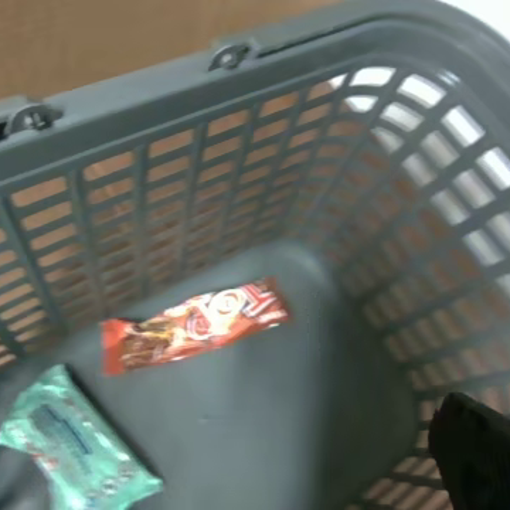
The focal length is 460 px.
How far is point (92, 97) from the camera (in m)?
0.198
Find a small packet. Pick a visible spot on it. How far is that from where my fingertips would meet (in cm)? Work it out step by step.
Where the fingertips would meet: at (206, 418), depth ~ 9.5 cm
Small packet: at (223, 316), depth ~ 41.5 cm
Ahead = object depth - fingertip depth = 41.5 - 9.5 = 32.0 cm
Right of the fingertips ~ 1.2 cm
Down from the fingertips ~ 2.1 cm
Straight-line distance = sqrt(ahead**2 + right**2 + down**2) = sqrt(32.0**2 + 1.2**2 + 2.1**2) = 32.1 cm
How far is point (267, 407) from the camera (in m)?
0.398
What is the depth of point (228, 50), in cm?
21.4
